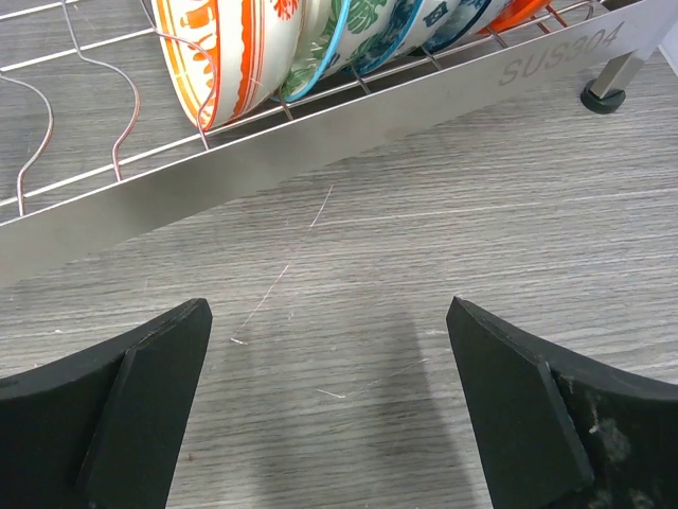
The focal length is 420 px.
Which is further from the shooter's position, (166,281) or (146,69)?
(146,69)

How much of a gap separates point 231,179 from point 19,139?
172 mm

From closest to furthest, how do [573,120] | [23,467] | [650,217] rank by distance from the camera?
[23,467] → [650,217] → [573,120]

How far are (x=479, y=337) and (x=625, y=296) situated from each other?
4.94 inches

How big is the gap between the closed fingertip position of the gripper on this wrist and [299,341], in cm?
4.5

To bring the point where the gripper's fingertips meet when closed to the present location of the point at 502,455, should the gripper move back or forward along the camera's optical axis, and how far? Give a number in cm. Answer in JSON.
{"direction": "back", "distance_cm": 4.6}

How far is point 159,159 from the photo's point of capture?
0.766 feet

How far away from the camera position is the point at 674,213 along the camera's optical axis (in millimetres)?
219

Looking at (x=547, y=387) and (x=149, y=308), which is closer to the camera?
(x=547, y=387)

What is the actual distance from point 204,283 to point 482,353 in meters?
0.134

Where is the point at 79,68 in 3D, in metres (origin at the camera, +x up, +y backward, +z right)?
(0.124, -0.266, -0.164)

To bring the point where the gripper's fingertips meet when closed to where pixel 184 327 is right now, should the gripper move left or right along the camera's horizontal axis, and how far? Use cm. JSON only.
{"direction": "left", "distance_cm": 4.3}

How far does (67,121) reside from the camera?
9.69 inches

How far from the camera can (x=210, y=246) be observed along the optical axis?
20.9 centimetres

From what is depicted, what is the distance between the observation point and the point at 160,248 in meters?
0.208

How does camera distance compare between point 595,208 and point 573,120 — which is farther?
point 573,120

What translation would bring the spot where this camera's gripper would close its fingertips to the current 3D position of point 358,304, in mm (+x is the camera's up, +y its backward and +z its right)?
(-3, -46, 14)

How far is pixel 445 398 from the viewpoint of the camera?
177mm

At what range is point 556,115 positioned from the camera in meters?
0.250

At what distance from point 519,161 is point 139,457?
227 mm

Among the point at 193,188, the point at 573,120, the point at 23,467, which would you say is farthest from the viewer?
the point at 573,120

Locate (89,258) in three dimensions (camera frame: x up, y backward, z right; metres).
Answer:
(0.001, -0.206, -0.122)

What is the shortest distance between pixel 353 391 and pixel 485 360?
77mm

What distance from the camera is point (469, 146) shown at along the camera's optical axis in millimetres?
238

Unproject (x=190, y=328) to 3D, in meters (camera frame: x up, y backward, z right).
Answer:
(-0.022, -0.131, -0.045)

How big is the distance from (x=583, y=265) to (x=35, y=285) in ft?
0.879

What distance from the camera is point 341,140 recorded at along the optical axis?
166 millimetres
